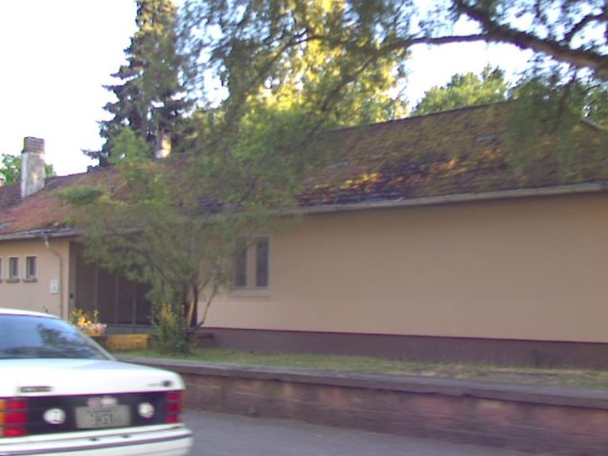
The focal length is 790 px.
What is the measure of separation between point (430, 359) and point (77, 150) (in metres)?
31.6

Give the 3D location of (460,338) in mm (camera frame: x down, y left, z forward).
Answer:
(2161, -3141, 15942)

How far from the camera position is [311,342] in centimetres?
1833

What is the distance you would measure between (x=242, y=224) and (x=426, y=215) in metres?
3.94

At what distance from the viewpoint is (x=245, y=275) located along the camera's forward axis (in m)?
19.7

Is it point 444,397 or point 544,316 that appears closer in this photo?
point 444,397

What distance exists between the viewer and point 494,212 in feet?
51.5

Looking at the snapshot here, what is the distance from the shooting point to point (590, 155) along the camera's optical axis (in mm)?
15197

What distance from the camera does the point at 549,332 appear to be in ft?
48.6

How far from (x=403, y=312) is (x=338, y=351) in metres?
1.91

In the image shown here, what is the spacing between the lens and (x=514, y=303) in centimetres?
1532

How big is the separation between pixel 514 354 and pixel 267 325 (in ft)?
20.6

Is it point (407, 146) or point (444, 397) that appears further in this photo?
point (407, 146)

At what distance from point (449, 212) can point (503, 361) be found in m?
3.12

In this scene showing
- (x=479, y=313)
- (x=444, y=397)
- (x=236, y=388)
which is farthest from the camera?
(x=479, y=313)

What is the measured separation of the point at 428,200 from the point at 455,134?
424cm

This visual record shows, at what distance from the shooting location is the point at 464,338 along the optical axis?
1588cm

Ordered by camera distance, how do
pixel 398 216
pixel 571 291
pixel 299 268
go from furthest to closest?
pixel 299 268, pixel 398 216, pixel 571 291

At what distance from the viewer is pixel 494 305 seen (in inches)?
613

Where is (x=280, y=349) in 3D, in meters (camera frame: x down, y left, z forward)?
(2.84, 0.57, 18.90)

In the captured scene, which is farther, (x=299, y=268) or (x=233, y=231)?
(x=299, y=268)

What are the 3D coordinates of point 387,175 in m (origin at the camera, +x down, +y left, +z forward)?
(-1.16, -1.92, 18.41)

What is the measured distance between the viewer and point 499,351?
1547 centimetres
